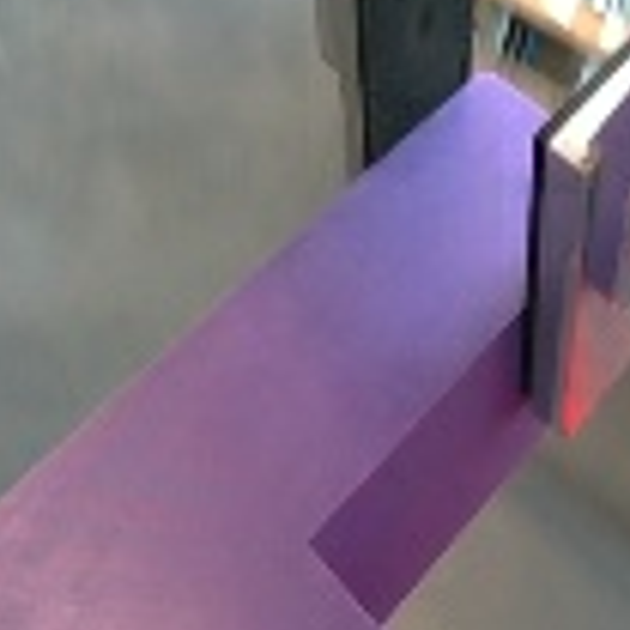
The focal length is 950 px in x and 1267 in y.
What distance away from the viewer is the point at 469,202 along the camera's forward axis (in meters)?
0.131

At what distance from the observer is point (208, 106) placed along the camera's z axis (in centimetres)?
49.6

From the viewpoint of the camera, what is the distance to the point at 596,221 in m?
0.109

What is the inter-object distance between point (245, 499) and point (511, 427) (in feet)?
0.136

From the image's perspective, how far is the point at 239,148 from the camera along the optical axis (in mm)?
503

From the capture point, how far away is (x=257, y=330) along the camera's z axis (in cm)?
12.4

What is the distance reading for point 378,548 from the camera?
0.392 feet

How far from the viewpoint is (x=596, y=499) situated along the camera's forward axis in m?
0.524

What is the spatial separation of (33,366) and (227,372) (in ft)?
0.934

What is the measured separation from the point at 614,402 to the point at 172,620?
46.1 cm

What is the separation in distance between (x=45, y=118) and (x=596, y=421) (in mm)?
312

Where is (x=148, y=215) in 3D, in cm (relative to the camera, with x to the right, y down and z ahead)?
(-7.4, -3.3, 45.0)

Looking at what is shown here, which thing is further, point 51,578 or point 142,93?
point 142,93

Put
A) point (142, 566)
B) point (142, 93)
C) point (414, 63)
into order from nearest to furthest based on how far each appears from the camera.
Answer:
point (142, 566) → point (414, 63) → point (142, 93)

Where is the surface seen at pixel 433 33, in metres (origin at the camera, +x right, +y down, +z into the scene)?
(0.017, -0.030, 0.138)

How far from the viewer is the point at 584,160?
0.105 m

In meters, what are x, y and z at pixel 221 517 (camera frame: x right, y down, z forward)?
(-0.011, 0.018, 0.109)

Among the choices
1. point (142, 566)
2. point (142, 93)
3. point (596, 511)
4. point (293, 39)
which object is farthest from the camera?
point (293, 39)

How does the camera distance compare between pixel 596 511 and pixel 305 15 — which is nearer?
pixel 596 511

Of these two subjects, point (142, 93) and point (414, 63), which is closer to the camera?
point (414, 63)

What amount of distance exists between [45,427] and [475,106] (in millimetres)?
280

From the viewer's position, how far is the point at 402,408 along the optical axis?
0.376ft

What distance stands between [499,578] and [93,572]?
37.4 cm
